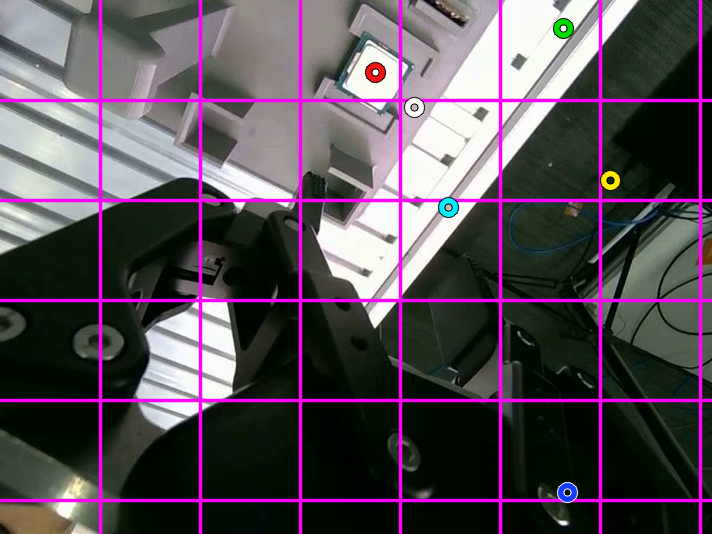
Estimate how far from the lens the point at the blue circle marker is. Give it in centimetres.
About 7.2 centimeters.

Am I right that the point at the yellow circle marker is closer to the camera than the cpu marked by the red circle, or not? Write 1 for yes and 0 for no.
0

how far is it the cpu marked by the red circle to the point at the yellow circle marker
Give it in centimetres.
I get 120.3 centimeters.

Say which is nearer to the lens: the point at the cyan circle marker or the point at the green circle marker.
The point at the green circle marker is the nearer one.

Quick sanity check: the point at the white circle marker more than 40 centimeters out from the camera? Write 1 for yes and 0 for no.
0

